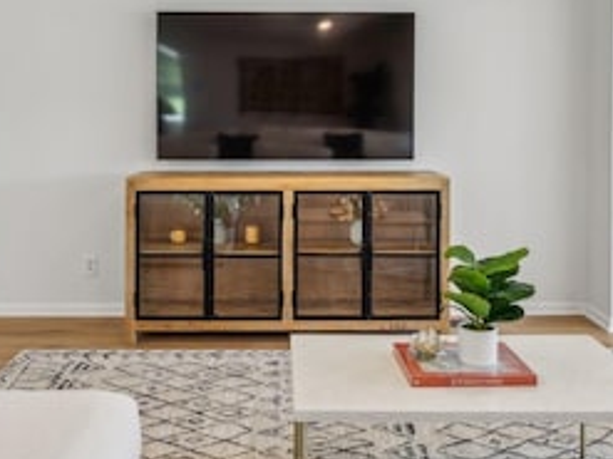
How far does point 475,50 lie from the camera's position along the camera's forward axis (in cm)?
428

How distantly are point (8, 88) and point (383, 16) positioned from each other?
7.43ft

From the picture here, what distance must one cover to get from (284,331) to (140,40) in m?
1.89

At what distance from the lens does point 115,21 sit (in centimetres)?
416

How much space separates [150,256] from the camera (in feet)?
13.0

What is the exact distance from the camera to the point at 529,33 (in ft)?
14.0

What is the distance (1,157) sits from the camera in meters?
4.23

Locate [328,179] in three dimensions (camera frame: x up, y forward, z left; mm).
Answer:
(289, 3947, -120)

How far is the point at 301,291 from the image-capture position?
4039 millimetres

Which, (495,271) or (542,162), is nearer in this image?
(495,271)

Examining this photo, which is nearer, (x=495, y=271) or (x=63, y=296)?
(x=495, y=271)

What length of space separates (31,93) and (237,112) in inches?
49.1

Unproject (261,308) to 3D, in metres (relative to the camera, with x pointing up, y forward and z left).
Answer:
(-0.41, 4.04, 0.25)

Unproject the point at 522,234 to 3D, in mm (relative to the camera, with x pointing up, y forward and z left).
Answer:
(-5, 4453, -1304)

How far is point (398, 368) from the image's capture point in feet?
7.44

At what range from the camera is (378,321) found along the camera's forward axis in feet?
13.4

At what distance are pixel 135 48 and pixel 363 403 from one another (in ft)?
9.62

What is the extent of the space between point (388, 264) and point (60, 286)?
1960 mm

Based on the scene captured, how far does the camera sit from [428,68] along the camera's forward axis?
429 cm

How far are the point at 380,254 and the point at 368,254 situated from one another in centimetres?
7
